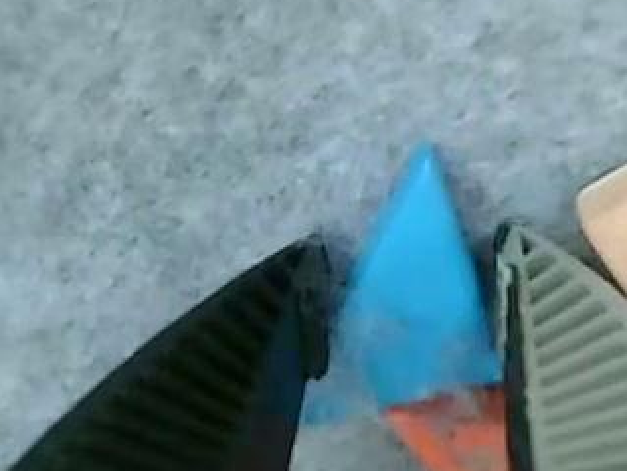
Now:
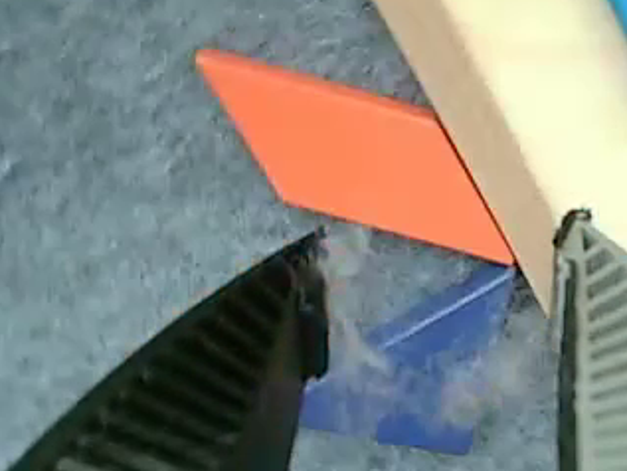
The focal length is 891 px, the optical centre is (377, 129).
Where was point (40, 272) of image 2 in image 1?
out of view
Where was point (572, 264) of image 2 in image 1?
on the gripper
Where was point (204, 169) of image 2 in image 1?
out of view
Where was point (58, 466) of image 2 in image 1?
on the gripper
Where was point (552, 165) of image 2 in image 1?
out of view
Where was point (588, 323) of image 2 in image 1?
on the gripper
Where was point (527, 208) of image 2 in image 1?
out of view
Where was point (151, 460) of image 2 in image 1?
on the gripper
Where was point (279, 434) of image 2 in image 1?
on the gripper
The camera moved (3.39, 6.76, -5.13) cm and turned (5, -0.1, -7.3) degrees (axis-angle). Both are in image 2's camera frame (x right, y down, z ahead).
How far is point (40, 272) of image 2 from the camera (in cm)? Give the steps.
In image 1: out of view, so can't triangulate
Depth by eye ≈ 19.7 cm
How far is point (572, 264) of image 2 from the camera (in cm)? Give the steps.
In image 1: it moves with the camera, so can't triangulate
Depth by eye ≈ 11.5 cm
